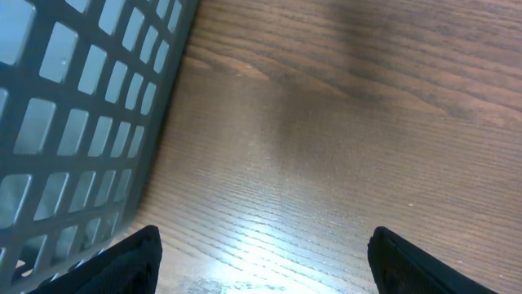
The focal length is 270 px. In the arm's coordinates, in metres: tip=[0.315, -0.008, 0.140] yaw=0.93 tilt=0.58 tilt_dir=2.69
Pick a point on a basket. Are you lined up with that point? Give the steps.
Basket: at (74, 122)
Going straight down, the gripper lands at: (281, 202)
Gap right in the image: about -0.107 m
Gap up in the image: about 0.052 m
Image right, in the arm's axes = (cos(yaw), sin(yaw)) = (cos(0.93), sin(0.93)) = (0.598, 0.802)
Image up, in the arm's axes = (-sin(yaw), cos(yaw)) = (-0.802, 0.598)
Move = gap right * image right + gap up * image up = -0.107 * (0.598, 0.802) + 0.052 * (-0.802, 0.598) = (-0.106, -0.055) m
Target = tip + move = (0.315, -0.008) + (-0.106, -0.055) = (0.209, -0.063) m
Distance to move = sqrt((-0.106)^2 + (-0.055)^2) = 0.119 m
Lined up (within 0.02 m)? 0.119 >= 0.02, so no
